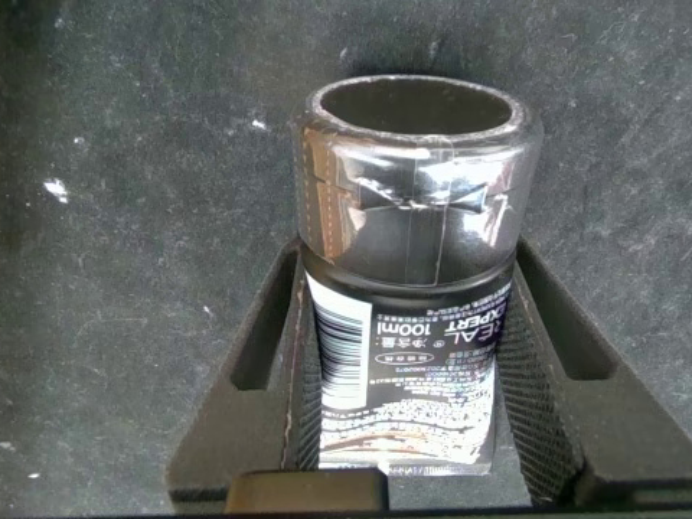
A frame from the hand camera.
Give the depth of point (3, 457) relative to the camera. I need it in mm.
165 mm

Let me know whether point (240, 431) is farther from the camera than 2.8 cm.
Yes

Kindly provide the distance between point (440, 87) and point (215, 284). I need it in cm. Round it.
8 cm

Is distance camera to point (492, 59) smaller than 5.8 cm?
No

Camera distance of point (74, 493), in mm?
172 mm

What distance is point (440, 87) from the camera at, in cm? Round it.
9 cm

